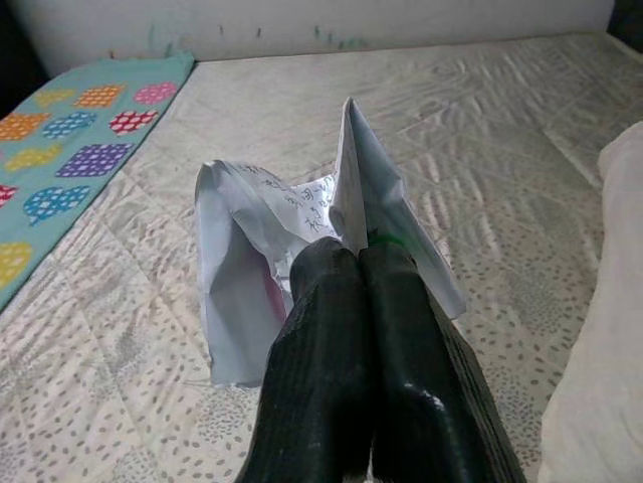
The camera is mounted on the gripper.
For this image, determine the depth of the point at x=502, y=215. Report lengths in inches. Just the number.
25.8
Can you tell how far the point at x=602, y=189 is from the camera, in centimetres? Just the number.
68.4
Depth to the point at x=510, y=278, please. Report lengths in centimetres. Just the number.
55.8
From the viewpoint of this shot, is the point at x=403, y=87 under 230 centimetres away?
yes
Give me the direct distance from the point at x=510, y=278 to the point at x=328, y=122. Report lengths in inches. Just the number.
21.7
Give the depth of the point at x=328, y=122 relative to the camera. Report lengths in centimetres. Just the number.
93.6
